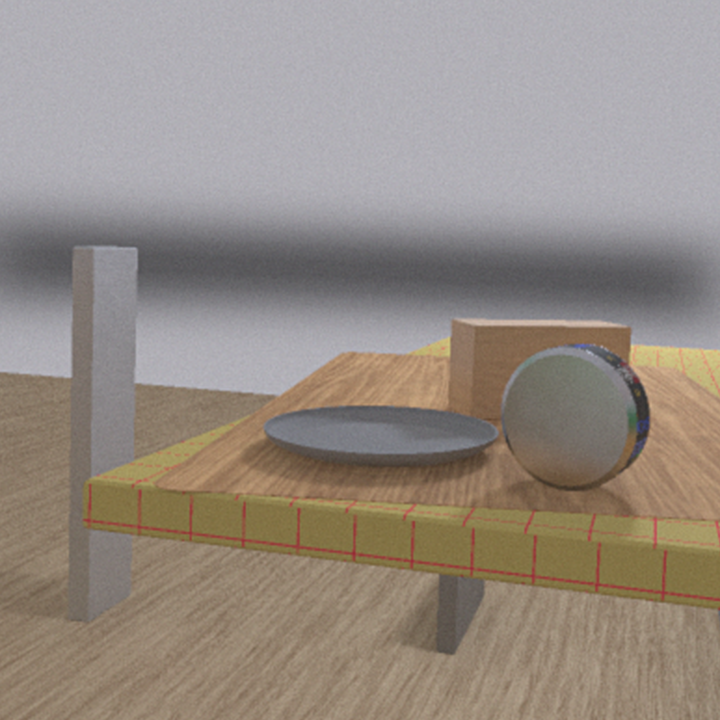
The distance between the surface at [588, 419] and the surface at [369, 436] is 7.3 inches.
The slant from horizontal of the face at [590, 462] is 90 deg.
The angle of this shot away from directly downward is 82 deg.
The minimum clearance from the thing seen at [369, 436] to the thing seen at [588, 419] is 1.1 inches.
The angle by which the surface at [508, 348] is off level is 90 deg.
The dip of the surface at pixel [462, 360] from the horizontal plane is 90 deg.
